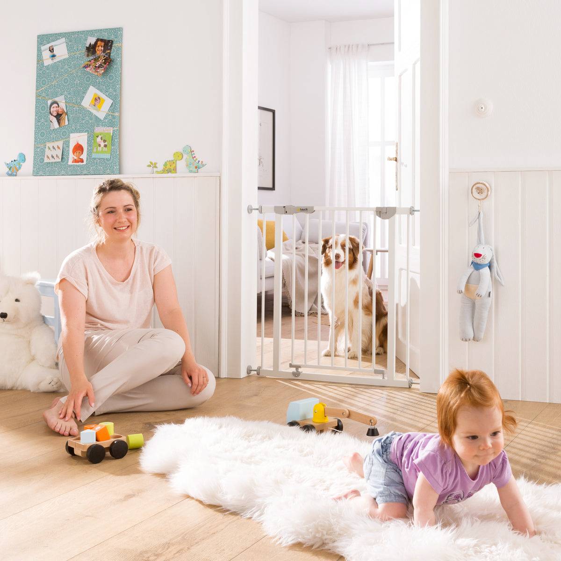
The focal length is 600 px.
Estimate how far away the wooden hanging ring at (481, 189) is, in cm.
254.1
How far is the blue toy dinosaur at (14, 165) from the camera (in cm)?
340.4
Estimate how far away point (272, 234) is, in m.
5.55
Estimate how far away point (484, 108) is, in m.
2.52
